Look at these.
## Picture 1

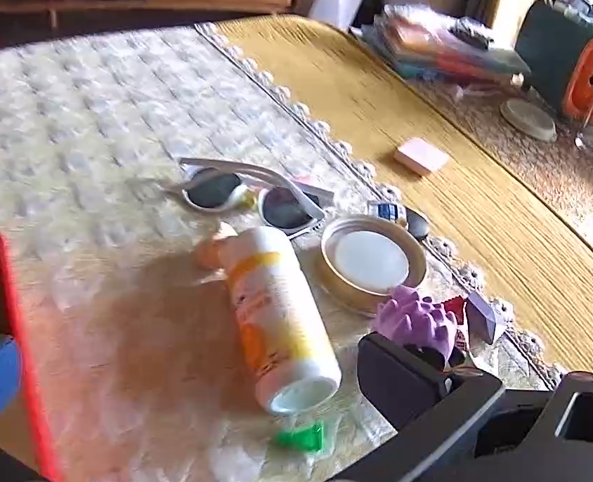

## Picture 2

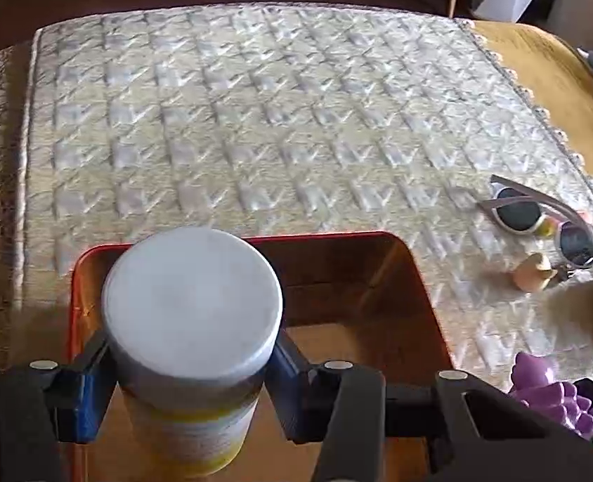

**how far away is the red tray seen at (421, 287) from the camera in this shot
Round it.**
28 centimetres

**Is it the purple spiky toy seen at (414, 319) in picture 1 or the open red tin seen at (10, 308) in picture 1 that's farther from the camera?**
the purple spiky toy

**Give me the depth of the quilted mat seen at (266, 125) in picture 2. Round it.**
42 centimetres

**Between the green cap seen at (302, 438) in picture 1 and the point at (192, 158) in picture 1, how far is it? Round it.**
22 centimetres

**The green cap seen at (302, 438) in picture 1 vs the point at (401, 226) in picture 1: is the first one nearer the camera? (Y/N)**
Y

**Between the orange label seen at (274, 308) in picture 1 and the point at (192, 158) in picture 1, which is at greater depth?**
the point at (192, 158) in picture 1

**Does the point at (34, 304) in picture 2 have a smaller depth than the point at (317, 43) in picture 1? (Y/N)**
Y

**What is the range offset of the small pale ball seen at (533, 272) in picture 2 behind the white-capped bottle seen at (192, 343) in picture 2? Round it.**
25 centimetres

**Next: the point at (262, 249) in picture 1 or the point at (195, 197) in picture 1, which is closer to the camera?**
the point at (262, 249) in picture 1

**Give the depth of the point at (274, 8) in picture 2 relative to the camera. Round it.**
53 centimetres

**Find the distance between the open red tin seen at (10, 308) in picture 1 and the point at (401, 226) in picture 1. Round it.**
27 centimetres

